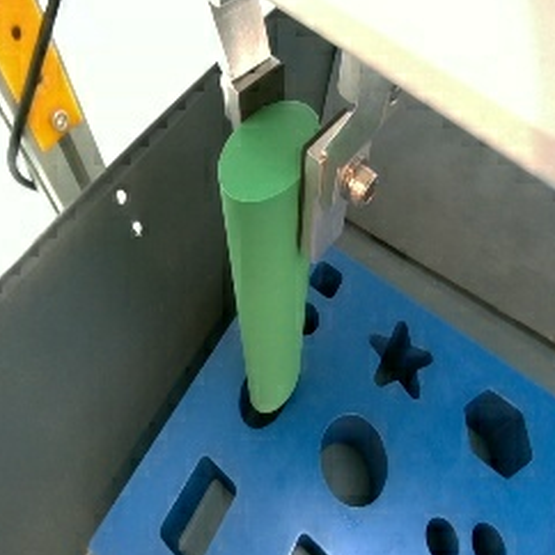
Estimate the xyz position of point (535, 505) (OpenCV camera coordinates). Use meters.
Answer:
(0.155, 0.103, 0.217)

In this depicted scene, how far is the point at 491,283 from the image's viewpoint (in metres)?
0.33

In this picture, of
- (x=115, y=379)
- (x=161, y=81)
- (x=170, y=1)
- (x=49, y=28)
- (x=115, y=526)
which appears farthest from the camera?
(x=170, y=1)

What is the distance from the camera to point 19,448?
0.20 meters

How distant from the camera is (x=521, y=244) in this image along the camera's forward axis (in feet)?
1.03

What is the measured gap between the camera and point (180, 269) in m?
0.27

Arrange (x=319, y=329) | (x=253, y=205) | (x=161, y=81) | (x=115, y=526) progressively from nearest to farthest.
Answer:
(x=253, y=205)
(x=115, y=526)
(x=319, y=329)
(x=161, y=81)

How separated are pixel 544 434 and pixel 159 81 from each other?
1.711 feet

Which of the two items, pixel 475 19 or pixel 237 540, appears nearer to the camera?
pixel 475 19

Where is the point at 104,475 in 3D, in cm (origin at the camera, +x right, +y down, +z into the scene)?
(-12.2, 10.5, 24.8)

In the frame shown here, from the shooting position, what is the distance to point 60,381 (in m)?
0.21

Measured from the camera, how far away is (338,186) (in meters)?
0.11

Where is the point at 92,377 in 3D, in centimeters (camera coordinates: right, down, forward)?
(-11.9, 4.8, 22.7)

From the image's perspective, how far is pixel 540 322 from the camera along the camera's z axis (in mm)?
316

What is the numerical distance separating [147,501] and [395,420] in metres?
0.16

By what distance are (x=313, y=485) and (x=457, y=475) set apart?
0.297 ft

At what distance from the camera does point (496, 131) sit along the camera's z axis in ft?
0.21

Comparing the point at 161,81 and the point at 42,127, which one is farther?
the point at 161,81

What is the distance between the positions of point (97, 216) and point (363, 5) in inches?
7.29

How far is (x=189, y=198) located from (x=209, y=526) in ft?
0.58

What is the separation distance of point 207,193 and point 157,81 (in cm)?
30.3

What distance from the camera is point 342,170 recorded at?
0.364ft
